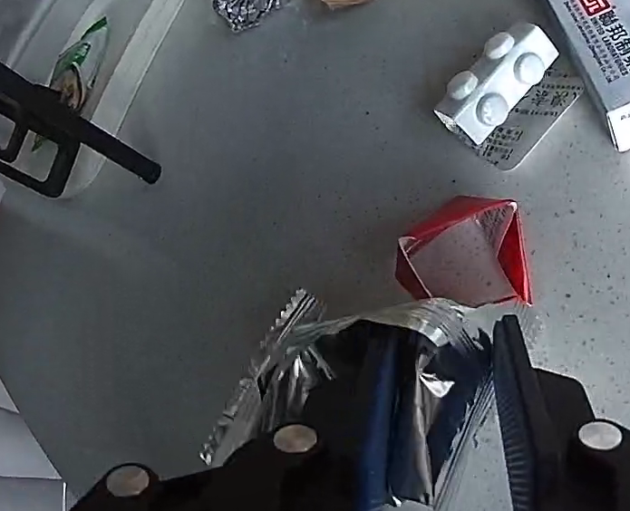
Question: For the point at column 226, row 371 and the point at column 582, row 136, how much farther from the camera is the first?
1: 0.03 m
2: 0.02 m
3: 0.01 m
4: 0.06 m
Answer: 4

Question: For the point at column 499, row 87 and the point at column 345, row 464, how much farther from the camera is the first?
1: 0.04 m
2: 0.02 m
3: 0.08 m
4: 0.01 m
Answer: 3

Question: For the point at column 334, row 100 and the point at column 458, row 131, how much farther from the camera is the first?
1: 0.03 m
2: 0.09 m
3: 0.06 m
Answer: 3

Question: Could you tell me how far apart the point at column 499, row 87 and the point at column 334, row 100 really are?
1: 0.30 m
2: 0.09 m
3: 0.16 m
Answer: 2

